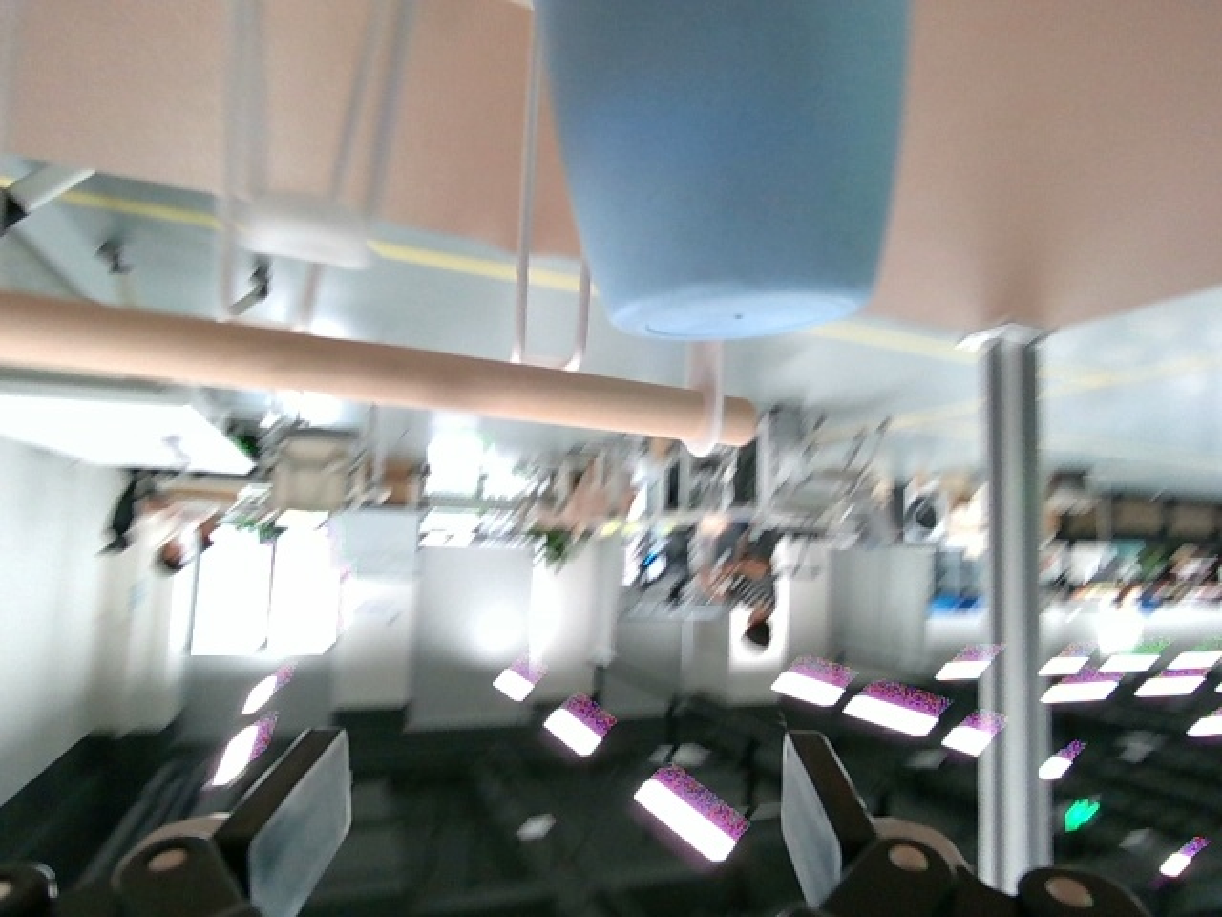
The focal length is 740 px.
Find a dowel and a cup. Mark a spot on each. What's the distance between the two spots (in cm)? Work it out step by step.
Dowel: at (365, 365), depth ≈ 16.6 cm
Cup: at (724, 161), depth ≈ 13.4 cm
Difference across the image ≈ 8.3 cm
Depth difference = 16.6 − 13.4 = 3.2 cm
Total distance = √(difference across the image² + depth difference²) = √(8.3² + 3.2²) = 8.9 cm
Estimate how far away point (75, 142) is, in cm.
35.3
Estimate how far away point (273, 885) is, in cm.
11.7
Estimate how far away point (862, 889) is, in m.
0.097
